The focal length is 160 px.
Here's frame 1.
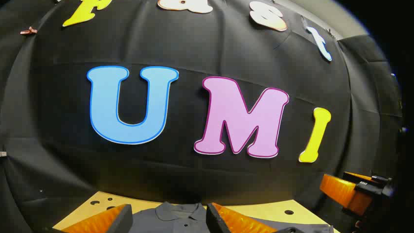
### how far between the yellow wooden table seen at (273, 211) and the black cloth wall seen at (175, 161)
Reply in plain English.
About 56 cm apart.

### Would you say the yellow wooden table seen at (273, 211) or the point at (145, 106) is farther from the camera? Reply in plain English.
The yellow wooden table seen at (273, 211) is deeper.

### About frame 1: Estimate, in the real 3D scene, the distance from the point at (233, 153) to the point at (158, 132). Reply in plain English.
I'd say 28 cm.

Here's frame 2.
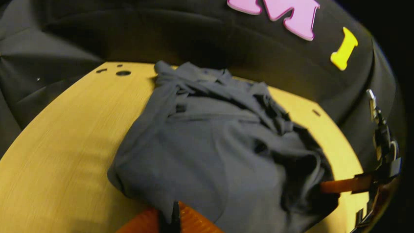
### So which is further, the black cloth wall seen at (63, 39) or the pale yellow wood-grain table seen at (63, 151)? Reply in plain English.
The black cloth wall is more distant.

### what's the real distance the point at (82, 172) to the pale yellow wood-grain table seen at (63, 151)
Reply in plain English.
I'd say 7 cm.

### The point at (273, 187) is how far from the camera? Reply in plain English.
Around 21 cm.

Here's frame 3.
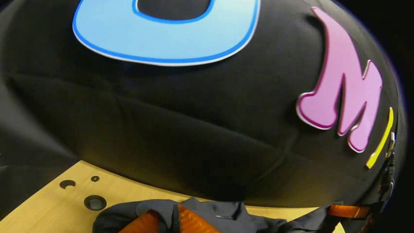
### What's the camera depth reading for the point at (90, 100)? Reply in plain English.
22 cm from the camera.

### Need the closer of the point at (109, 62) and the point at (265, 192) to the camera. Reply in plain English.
Should be the point at (109, 62).

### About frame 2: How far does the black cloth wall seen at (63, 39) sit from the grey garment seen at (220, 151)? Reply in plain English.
Roughly 71 cm.

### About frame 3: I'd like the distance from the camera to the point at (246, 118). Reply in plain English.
Estimated at 24 cm.

